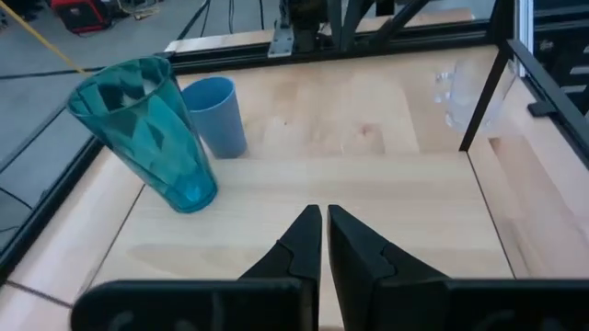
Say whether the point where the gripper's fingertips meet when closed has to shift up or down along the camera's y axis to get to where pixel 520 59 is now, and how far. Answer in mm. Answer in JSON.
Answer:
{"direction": "up", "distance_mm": 103}

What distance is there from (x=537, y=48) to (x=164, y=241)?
2.392ft

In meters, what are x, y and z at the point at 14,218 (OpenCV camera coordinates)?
(-1.602, 0.281, 1.672)

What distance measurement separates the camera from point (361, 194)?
0.329m

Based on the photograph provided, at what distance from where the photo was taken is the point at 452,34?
0.585 meters

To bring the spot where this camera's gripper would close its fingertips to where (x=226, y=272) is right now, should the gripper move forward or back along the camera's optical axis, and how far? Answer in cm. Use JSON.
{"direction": "forward", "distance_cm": 18.3}

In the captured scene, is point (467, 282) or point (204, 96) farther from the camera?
point (204, 96)

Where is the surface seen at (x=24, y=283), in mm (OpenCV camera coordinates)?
(-342, 144, 370)

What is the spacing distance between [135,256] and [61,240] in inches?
6.86

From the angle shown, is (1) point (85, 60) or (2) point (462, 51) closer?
(2) point (462, 51)

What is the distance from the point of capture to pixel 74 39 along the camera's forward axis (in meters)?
3.462

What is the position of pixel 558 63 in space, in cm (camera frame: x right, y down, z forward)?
(50.7, -20.4, 57.2)

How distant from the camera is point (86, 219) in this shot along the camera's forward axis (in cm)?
42.6

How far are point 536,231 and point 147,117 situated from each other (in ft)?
1.316

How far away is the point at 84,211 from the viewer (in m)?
0.436

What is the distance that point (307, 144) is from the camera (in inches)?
18.04

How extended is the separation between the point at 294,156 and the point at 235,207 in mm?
137

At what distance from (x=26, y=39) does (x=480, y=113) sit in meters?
5.150

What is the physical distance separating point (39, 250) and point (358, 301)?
19.65 inches

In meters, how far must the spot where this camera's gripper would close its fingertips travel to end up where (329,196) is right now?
0.227

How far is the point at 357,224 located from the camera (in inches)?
3.41

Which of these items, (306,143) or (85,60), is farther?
(85,60)

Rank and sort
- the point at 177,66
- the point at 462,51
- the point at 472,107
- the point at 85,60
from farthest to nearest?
the point at 85,60 → the point at 177,66 → the point at 462,51 → the point at 472,107

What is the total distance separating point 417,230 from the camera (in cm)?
29.1

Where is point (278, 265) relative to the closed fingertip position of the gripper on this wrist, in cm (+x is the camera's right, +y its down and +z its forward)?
(-1.4, 0.1, -4.7)

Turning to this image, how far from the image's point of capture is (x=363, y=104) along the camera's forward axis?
0.504 meters

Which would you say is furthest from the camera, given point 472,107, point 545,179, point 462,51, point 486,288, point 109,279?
point 462,51
